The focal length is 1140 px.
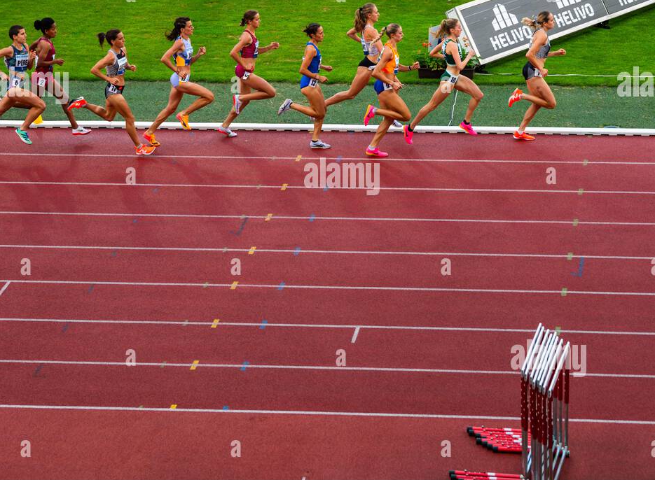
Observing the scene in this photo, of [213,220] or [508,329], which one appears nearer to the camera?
[508,329]

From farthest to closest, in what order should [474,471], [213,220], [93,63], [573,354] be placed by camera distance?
1. [93,63]
2. [213,220]
3. [573,354]
4. [474,471]

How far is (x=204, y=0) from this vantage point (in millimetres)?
20638

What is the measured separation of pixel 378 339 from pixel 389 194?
3.36 meters

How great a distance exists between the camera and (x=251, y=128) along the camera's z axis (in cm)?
1539

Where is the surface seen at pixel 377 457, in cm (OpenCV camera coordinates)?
(37, 162, 849)

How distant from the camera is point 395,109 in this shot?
14046 millimetres

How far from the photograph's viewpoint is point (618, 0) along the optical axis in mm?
18560

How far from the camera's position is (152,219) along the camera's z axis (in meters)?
12.7

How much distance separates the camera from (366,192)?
43.7 ft

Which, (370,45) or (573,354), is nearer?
(573,354)

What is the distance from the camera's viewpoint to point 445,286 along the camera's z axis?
11089 millimetres

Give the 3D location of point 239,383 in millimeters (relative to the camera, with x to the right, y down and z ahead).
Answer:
(-730, 1200, 9546)

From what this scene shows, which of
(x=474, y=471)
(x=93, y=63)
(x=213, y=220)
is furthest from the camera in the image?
(x=93, y=63)

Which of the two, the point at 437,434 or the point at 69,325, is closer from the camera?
the point at 437,434

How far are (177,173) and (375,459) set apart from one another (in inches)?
251

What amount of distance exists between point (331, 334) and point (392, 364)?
30.1 inches

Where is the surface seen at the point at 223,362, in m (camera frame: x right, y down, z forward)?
(-0.89, 1.05, 9.87)

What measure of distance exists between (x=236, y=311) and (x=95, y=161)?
14.8 ft

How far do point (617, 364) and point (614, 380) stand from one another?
0.25 m

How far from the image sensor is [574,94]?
16.3m

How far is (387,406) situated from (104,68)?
8615 millimetres

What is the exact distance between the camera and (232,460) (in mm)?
8510
